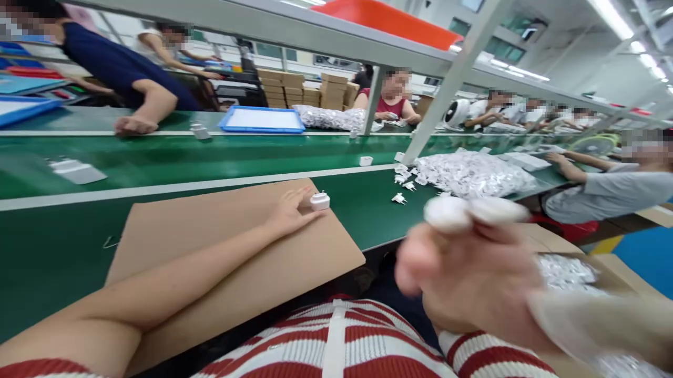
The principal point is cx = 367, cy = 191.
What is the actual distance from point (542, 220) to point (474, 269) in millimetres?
1750

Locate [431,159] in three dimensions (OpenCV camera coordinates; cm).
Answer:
(26.1, -17.2, 66.7)

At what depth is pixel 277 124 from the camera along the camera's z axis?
834mm

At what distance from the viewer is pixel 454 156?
68.8 cm

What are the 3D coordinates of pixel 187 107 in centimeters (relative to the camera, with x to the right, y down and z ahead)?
(-211.8, -132.1, 192.5)

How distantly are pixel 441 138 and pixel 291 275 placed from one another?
5.638ft

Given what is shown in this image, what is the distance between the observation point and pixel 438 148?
1674mm

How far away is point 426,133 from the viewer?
59.0 centimetres

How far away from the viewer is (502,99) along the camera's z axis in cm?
134.2

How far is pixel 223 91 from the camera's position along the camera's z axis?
1.984 m

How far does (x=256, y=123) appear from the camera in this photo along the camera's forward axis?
0.809 metres

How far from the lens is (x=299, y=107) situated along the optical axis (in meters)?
1.016

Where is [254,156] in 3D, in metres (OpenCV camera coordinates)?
(-0.431, -0.178, 0.628)

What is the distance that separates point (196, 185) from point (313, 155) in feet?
1.343

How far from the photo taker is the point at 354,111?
1005mm
